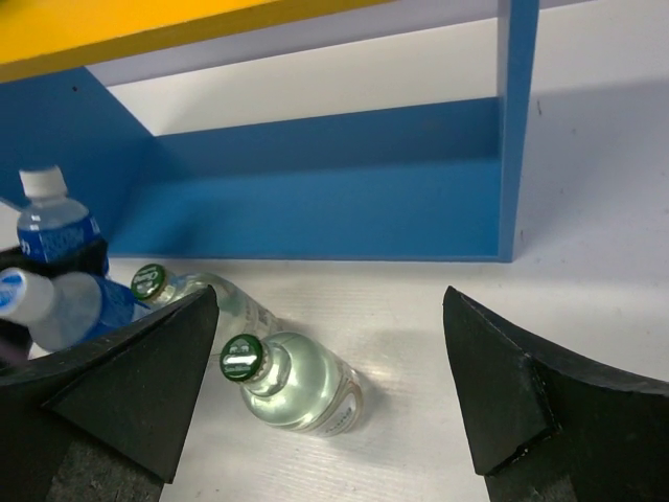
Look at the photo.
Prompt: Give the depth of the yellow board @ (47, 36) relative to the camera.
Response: The camera is 24.7 centimeters from the yellow board @ (47, 36).

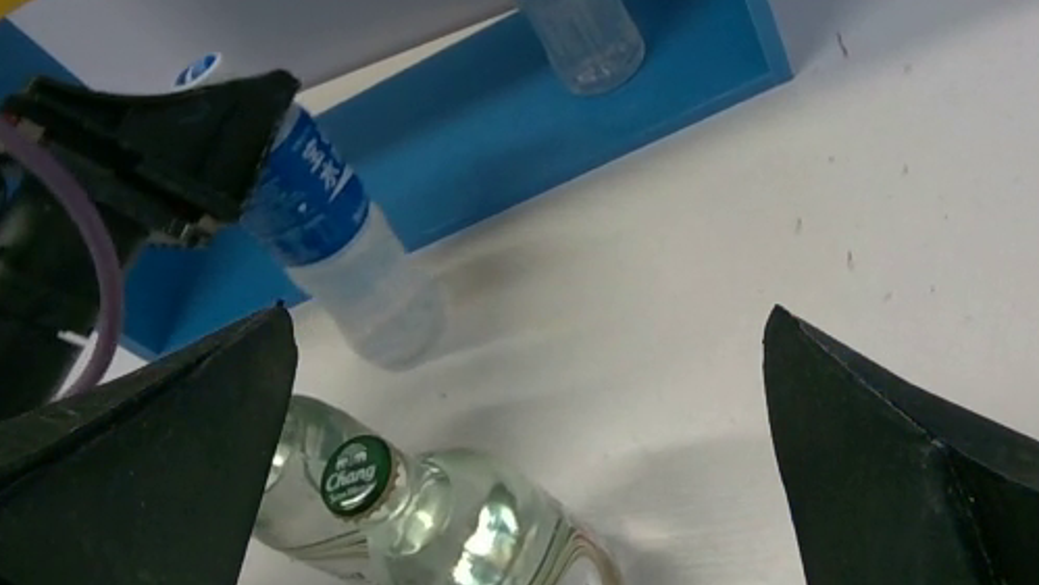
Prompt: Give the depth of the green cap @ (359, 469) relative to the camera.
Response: The camera is 26.0 centimeters from the green cap @ (359, 469).

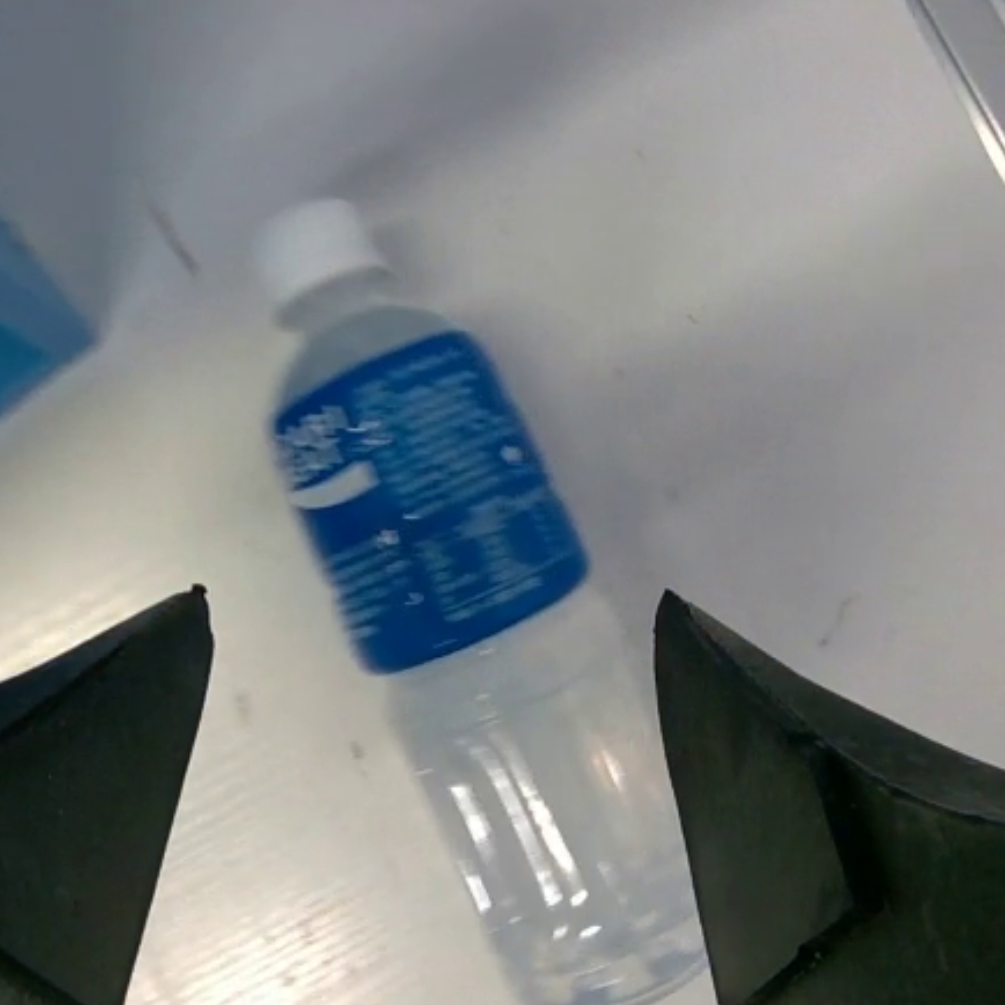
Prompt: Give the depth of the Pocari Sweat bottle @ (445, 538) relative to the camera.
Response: The camera is 21.0 centimeters from the Pocari Sweat bottle @ (445, 538).

